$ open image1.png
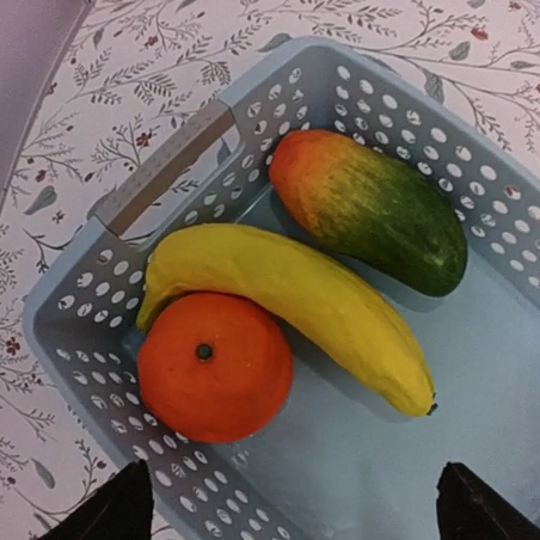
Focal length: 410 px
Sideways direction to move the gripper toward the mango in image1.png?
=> right
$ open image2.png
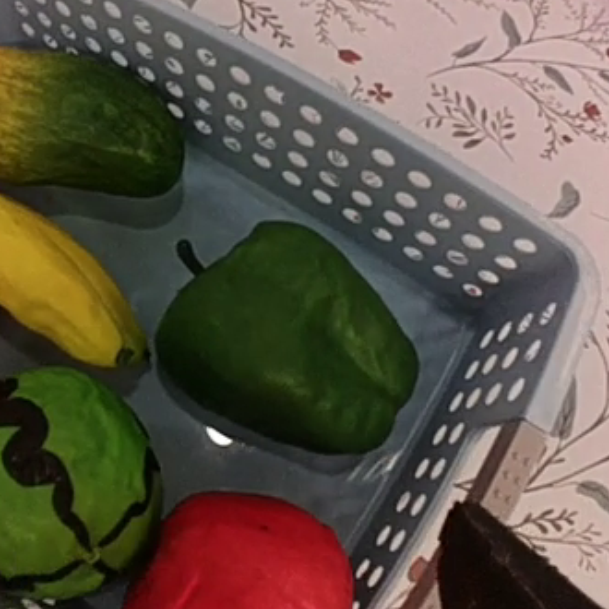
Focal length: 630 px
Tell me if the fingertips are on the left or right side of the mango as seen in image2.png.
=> right
